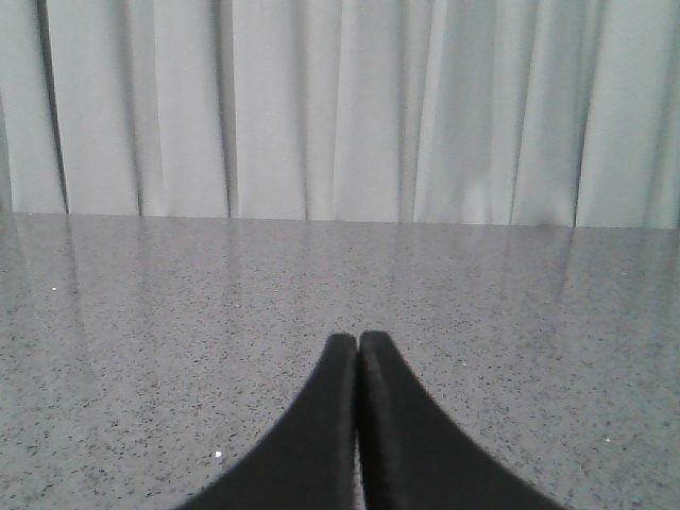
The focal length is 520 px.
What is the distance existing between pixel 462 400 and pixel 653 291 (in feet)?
0.976

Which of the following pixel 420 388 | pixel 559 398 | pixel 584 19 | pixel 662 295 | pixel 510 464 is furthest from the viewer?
pixel 584 19

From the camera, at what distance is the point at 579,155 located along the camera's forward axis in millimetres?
737

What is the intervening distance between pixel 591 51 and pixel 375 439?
76.3 cm

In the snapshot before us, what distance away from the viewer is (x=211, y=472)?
0.274 metres

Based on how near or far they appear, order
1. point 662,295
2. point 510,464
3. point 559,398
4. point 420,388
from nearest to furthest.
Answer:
point 420,388 → point 510,464 → point 559,398 → point 662,295

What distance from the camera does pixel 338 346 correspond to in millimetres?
106

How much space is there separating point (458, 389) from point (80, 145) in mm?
618

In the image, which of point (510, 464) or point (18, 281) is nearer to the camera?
point (510, 464)

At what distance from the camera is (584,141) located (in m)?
0.725

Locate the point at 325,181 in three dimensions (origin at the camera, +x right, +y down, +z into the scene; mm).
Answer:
(-1, -73, 751)

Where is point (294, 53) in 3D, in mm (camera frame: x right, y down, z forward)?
(-42, -239, 706)

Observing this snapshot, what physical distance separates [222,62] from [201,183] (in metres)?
0.168

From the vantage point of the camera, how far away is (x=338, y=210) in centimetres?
75.5

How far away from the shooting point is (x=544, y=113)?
27.91 inches

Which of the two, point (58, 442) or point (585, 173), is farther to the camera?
point (585, 173)

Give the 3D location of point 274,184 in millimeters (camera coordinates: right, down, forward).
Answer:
(-74, -68, 746)

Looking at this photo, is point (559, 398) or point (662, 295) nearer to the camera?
point (559, 398)

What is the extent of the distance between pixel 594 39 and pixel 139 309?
657mm

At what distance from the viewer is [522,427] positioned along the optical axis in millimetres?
312

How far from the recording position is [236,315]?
0.452m

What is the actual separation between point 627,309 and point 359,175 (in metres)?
0.376

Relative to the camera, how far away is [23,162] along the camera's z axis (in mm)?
745
